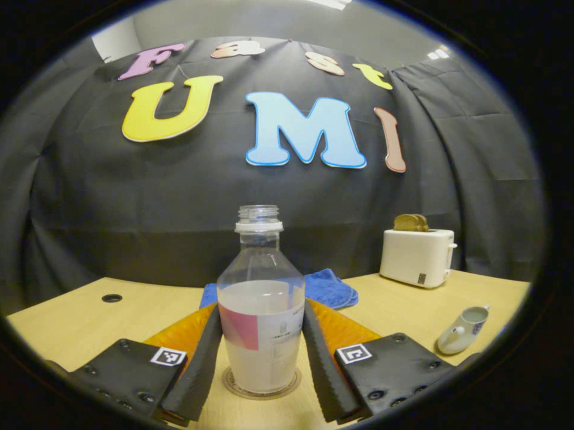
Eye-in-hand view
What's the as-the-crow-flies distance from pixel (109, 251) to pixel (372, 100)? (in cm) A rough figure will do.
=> 117 centimeters
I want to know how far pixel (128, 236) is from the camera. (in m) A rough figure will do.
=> 0.39 meters
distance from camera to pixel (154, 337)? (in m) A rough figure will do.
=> 0.07 meters
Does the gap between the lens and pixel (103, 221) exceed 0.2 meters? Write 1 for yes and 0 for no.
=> 1
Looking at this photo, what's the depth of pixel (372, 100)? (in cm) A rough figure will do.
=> 63 centimeters
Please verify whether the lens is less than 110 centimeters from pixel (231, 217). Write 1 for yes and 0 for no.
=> 1
